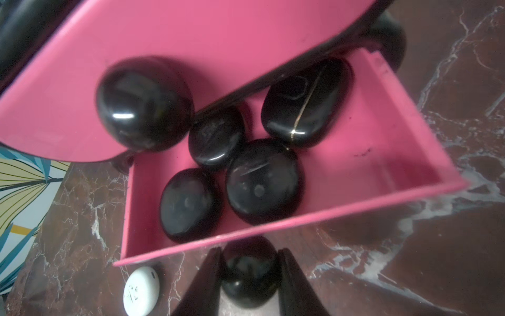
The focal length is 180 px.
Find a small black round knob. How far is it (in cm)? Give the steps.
Position in the image: (144, 102)
Opposite edges: (107, 129), (182, 79)
Size in the image = sqrt((182 - 107)^2 + (129 - 79)^2) = 90 px
True size: about 2.8 cm
Distance = focal length * true size / size in the image = 180 * 2.8 / 90 = 5.6 cm
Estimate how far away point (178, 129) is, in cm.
6.1
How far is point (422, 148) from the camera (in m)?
0.064
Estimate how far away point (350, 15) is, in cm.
6.1
